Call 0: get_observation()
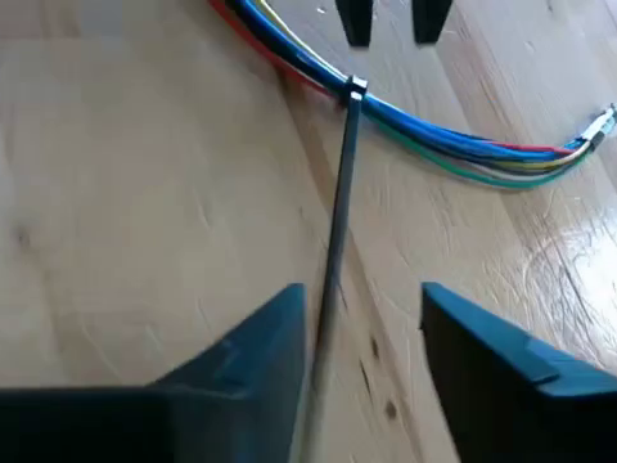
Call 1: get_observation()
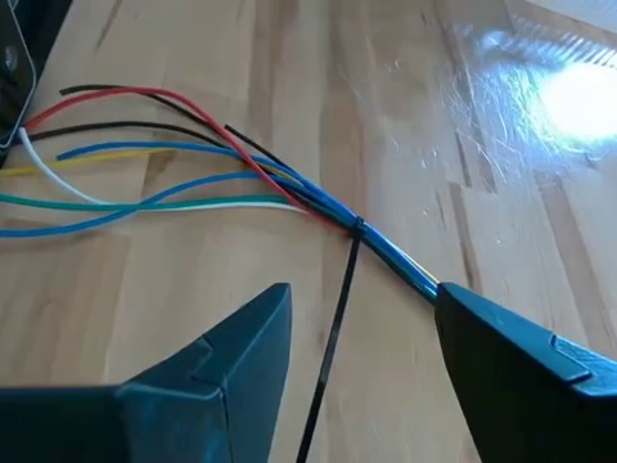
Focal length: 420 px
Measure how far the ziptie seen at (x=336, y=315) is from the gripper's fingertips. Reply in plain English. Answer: Approximately 3.6 in.
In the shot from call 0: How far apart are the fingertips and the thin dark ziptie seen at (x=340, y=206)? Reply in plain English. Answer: That's about 2.1 in.
